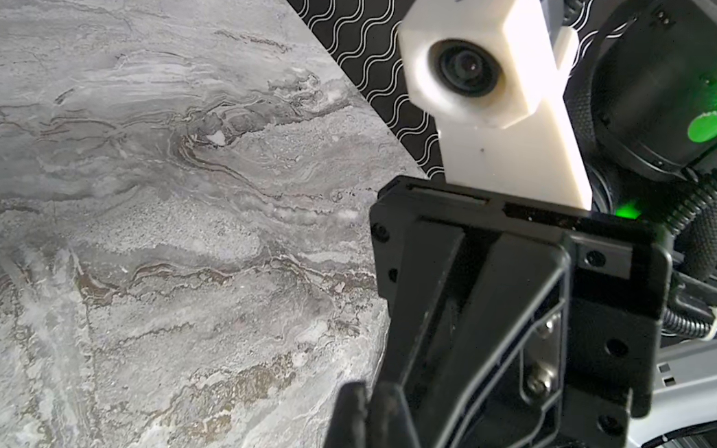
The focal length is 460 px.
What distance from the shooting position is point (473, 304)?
0.433 ft

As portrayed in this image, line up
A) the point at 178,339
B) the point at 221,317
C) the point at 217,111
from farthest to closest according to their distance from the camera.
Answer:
the point at 217,111 > the point at 221,317 > the point at 178,339

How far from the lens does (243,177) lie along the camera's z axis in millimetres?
507

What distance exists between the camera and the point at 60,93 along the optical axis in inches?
16.50

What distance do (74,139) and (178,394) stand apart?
0.729 ft

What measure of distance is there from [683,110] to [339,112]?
1.764 ft

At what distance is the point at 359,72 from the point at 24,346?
1.930ft

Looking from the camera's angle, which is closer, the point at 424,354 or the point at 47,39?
the point at 424,354

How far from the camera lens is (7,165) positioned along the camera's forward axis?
0.370m

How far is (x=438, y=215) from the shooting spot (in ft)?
0.524

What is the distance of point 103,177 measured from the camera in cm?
41.3

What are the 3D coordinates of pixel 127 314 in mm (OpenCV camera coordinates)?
(-178, 61, 381)

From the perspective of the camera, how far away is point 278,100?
0.596 meters

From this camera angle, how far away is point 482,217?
152 millimetres

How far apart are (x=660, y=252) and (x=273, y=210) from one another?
0.419 meters

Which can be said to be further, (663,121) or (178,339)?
(178,339)

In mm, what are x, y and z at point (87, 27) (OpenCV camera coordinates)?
(-283, -194, 467)

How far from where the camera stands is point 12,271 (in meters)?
0.346

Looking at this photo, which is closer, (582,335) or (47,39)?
(582,335)

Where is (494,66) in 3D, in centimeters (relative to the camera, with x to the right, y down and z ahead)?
(3.4, -3.7, 10.9)

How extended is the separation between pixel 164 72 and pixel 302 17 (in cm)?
35.9

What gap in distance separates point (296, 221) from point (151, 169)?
158 mm

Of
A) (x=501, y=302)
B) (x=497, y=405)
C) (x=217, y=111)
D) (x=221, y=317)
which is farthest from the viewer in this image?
(x=217, y=111)
